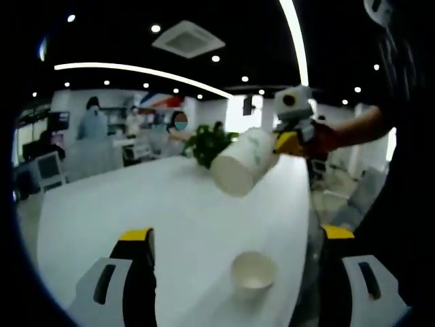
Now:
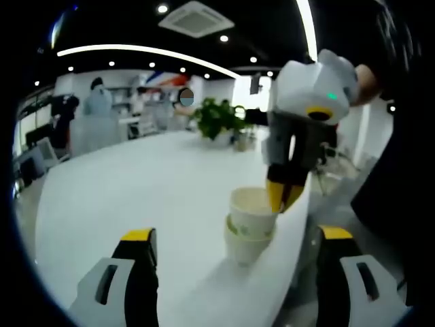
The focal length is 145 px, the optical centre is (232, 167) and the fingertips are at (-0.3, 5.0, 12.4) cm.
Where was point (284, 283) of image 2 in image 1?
[289, 298]
